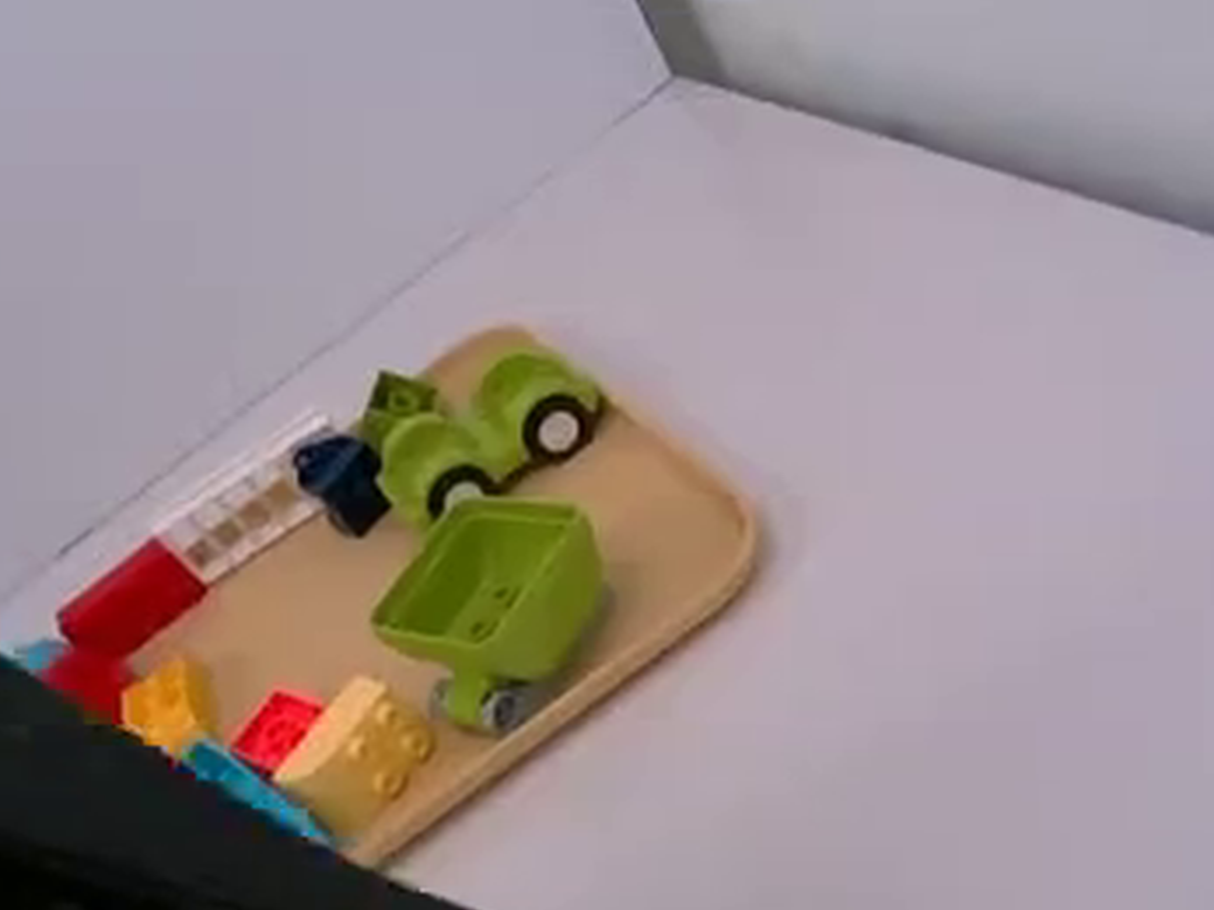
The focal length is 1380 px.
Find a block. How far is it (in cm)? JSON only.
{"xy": [362, 750], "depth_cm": 46.4}
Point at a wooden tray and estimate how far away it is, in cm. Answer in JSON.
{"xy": [278, 621], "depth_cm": 60.4}
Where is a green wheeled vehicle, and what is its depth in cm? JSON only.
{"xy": [526, 586], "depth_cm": 43.9}
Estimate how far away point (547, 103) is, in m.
0.77
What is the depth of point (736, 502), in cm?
48.0
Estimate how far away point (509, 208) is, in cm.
78.4
